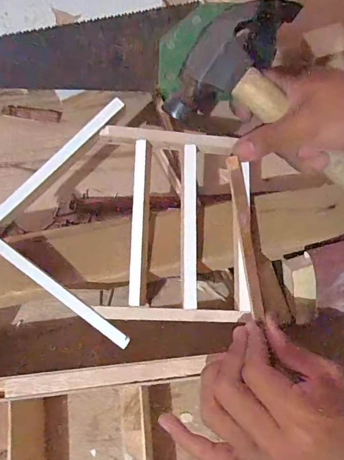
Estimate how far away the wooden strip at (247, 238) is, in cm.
30.5
